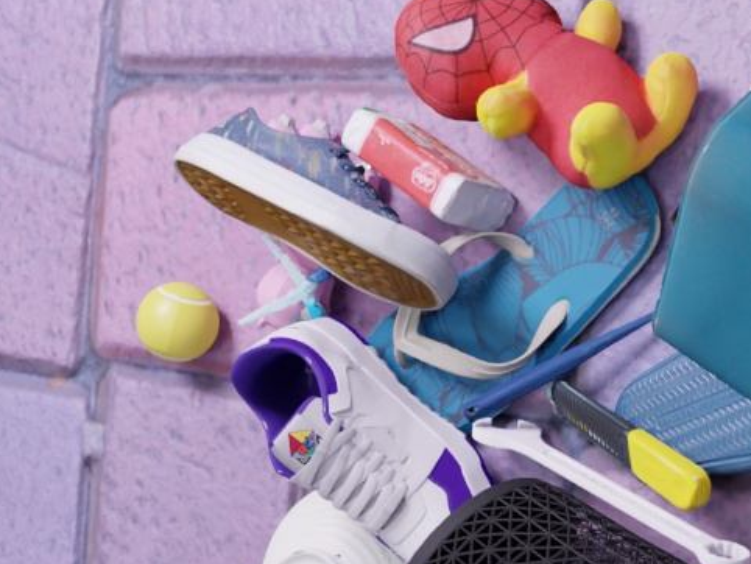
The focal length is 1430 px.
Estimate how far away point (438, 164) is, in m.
1.023
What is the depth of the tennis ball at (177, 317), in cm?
117.2
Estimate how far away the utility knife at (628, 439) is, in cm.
95.7
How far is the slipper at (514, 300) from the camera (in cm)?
102.5
